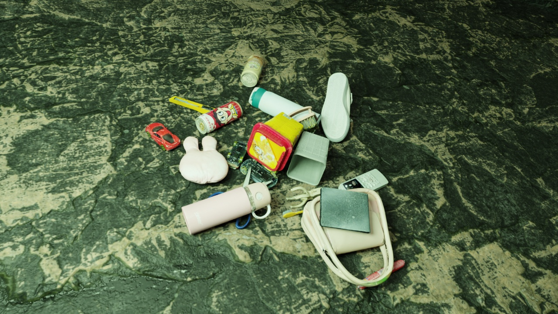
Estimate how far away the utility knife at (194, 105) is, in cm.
117.7
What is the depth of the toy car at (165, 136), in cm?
106.3
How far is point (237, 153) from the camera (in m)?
1.051
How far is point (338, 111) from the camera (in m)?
1.218
